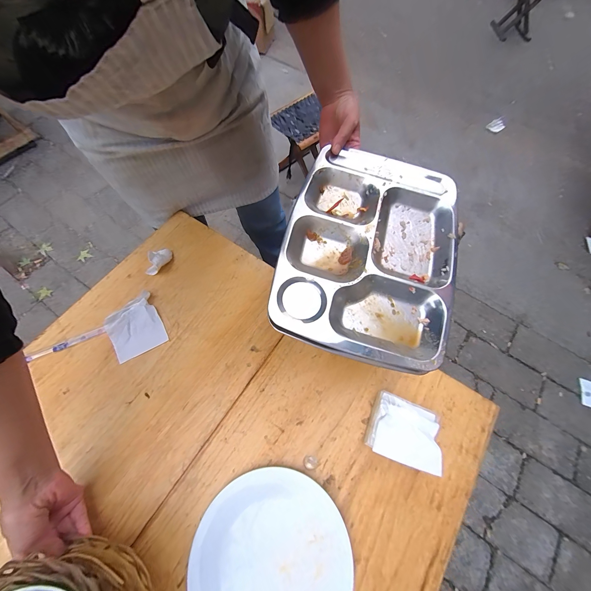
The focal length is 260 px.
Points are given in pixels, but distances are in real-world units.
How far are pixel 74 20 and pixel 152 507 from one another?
1.825 ft

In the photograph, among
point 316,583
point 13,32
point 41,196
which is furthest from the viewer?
point 41,196

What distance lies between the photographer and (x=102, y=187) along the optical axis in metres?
1.42

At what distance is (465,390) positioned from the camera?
0.46 meters

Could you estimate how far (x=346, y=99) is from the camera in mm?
450

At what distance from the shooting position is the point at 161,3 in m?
0.19

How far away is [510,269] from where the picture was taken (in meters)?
1.31

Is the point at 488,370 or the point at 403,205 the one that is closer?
the point at 403,205

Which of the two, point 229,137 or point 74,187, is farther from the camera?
point 74,187

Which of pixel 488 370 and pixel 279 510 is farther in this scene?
pixel 488 370

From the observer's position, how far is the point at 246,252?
57.9cm

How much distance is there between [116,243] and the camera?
50.60 inches

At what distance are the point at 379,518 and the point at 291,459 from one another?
15.3 cm

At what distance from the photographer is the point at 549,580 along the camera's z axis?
0.77 meters

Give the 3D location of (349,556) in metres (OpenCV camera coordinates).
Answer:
(0.075, 0.364, 0.365)

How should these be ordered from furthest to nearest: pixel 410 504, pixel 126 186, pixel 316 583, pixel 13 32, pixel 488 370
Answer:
pixel 488 370, pixel 126 186, pixel 410 504, pixel 316 583, pixel 13 32

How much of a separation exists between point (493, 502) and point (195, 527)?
95.9 cm

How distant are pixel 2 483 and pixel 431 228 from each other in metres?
0.67

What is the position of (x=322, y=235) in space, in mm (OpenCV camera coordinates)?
(43, -96, 416)

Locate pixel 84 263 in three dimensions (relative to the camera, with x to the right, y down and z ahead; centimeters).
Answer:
(-97.5, -14.9, 121.4)

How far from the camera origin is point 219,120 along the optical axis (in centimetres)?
49.6

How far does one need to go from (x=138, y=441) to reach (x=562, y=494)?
127.1 cm

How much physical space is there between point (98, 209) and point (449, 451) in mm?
1720
